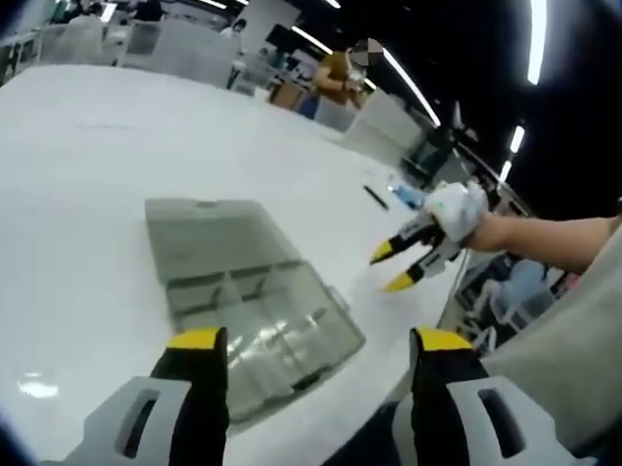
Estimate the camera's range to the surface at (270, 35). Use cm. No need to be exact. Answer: About 303 centimetres
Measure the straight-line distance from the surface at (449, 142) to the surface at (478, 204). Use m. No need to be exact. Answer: About 2.14 metres
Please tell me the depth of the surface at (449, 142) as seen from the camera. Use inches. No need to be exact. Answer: About 73 inches
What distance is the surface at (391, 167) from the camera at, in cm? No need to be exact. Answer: About 164 centimetres
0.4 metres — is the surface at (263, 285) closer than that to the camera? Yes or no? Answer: Yes
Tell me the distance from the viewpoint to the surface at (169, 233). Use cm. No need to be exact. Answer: About 22 centimetres
